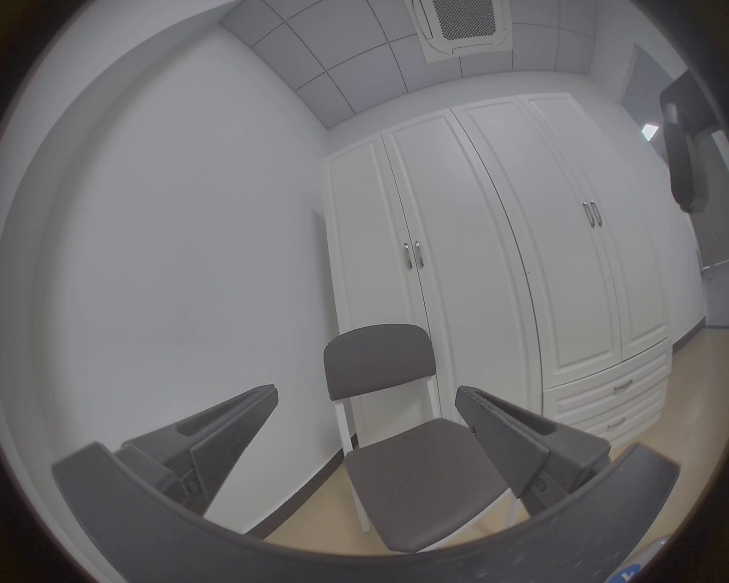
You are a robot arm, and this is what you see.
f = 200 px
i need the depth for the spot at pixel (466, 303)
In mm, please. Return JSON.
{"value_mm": 678}
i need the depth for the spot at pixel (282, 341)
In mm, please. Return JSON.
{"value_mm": 843}
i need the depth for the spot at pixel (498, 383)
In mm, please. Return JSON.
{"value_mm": 598}
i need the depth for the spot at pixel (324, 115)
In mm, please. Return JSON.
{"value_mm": 1614}
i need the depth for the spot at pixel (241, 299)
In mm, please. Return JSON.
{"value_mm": 700}
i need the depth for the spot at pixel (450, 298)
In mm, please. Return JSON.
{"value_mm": 705}
